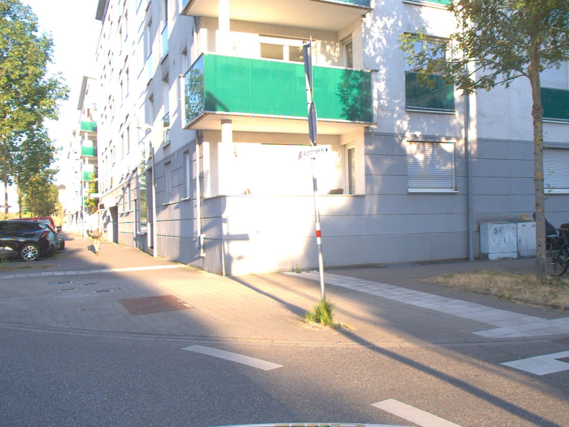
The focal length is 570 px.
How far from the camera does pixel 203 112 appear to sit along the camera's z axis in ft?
41.9

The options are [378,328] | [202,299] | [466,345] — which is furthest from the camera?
[202,299]

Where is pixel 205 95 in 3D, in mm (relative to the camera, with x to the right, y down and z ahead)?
(-1774, -2509, 12862)

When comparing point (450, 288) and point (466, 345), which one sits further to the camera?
point (450, 288)

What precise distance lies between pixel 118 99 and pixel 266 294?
88.5 feet

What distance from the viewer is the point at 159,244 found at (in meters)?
21.2

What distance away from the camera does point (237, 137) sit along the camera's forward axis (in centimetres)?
1507

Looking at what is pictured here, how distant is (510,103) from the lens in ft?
56.0

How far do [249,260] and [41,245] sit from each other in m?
11.7

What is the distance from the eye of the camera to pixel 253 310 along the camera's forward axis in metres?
8.91

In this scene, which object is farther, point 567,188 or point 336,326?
point 567,188

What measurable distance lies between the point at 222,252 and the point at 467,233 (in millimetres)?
7238

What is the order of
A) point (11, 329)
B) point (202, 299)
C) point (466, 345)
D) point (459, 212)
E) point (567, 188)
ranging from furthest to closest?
1. point (567, 188)
2. point (459, 212)
3. point (202, 299)
4. point (11, 329)
5. point (466, 345)

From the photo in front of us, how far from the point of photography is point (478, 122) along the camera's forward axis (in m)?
16.6

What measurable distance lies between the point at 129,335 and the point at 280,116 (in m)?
7.03

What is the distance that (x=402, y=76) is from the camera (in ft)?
50.6

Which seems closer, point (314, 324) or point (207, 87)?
point (314, 324)

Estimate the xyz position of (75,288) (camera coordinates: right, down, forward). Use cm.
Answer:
(-449, 153, 1239)

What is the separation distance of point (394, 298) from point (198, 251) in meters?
7.38

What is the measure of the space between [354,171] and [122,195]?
2028 cm

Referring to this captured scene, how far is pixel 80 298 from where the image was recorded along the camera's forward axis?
35.3ft

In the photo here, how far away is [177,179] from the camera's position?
1818 centimetres

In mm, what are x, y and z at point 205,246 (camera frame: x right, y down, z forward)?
(-2016, 806, 14614)
